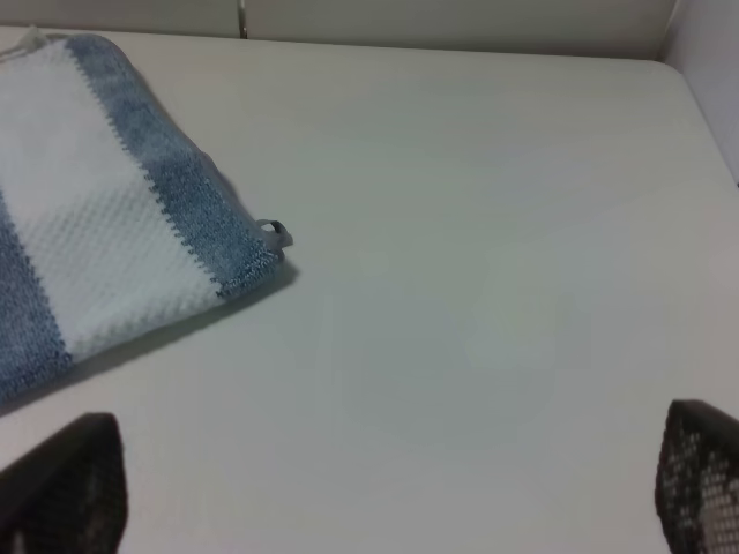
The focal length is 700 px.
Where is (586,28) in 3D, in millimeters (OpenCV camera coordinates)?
(202, -236, 669)

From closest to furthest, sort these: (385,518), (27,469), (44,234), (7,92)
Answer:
(27,469) → (385,518) → (44,234) → (7,92)

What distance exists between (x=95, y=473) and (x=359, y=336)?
0.340m

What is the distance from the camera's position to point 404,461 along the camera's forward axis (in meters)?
0.400

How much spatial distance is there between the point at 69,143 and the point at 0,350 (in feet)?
0.580

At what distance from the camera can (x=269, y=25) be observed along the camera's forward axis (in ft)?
2.134

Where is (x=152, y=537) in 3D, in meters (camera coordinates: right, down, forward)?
(-0.113, 0.133, 0.365)

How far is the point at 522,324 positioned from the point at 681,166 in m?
0.227

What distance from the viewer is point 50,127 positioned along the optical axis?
0.536 meters

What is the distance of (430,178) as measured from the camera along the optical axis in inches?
21.67

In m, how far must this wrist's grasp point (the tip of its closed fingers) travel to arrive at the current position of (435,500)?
0.285

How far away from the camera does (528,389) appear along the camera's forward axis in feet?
1.431

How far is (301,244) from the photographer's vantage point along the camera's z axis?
498 millimetres

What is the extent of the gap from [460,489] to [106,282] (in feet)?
0.821

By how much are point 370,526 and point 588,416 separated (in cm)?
15.0

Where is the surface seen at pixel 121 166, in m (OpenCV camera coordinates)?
(-0.173, -0.077, 0.491)

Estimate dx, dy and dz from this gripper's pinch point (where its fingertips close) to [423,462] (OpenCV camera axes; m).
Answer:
(0.027, 0.075, 0.281)

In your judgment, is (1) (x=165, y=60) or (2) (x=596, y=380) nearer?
(2) (x=596, y=380)

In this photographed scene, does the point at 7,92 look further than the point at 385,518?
Yes

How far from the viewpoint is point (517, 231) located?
0.521m

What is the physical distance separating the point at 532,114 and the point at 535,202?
0.357ft

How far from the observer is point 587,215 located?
0.536 metres

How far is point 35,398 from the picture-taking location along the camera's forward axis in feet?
1.341

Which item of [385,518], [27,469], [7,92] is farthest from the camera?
[7,92]

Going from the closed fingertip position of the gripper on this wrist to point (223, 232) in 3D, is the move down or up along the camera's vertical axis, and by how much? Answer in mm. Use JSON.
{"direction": "up", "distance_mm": 61}

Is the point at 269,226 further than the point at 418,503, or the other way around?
the point at 269,226

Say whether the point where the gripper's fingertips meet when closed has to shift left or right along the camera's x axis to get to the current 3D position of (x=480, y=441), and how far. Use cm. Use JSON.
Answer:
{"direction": "right", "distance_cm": 6.1}
